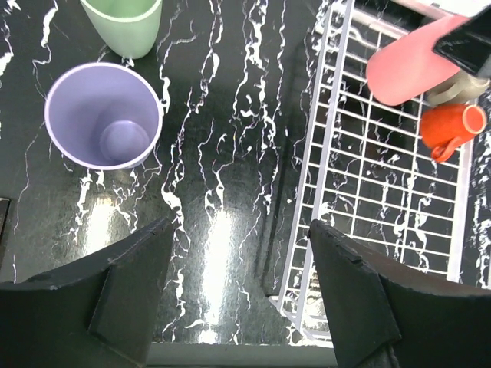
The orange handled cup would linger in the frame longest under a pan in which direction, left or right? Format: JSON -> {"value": "right"}
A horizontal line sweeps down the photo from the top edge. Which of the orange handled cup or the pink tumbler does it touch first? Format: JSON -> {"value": "the pink tumbler"}
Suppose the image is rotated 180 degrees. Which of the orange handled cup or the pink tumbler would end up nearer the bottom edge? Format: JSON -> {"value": "the pink tumbler"}
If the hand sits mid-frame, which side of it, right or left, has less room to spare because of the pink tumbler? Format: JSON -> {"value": "right"}
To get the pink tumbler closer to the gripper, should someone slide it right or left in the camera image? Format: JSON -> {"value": "left"}
